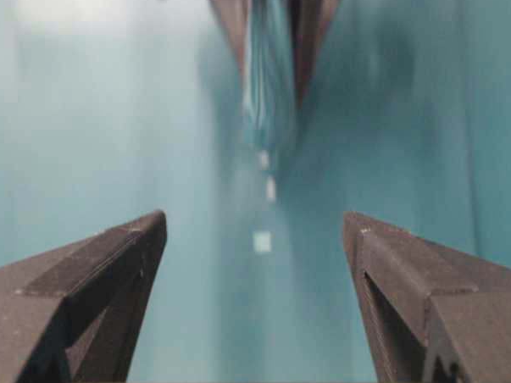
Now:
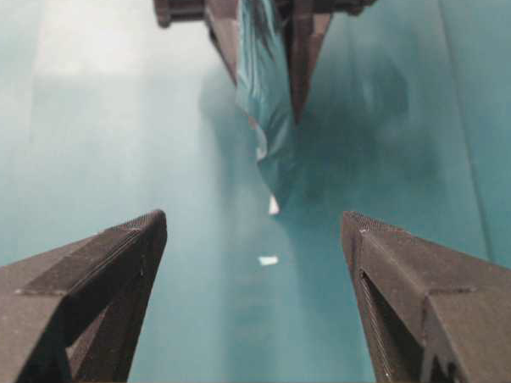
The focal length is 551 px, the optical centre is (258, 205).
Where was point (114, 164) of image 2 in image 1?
[106, 138]
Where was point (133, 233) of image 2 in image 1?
on the gripper
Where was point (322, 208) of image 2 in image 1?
[322, 193]
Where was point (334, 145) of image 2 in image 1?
[338, 124]
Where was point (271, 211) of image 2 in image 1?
[270, 194]
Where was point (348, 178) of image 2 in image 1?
[351, 161]
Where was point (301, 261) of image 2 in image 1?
[298, 248]
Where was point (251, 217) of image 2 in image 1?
[249, 200]
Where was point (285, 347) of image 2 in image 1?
[279, 334]
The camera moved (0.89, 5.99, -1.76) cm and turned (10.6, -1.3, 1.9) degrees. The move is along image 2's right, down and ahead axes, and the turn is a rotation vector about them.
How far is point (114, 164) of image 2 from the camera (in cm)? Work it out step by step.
Same point in image 1: (106, 138)
Lens distortion: small
With the camera's turn undone = (106, 138) rotated by (-10.6, 1.3, -1.9) degrees = (120, 245)
Shift in y = 245 − 164 = 81 px
Pixels from centre = 245 − 205 = 40 px
Depth = (focal length × move down − pixels from centre × move ahead) / shift = (551 × 5.99 − 40 × (-1.76)) / 81 = (3300.49 − (-70.4)) / 81 = 3370.89 / 81 = 41.6 cm
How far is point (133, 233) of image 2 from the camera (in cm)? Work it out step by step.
Same point in image 1: it moves with the camera, so can't triangulate
Depth by eye ≈ 13.1 cm
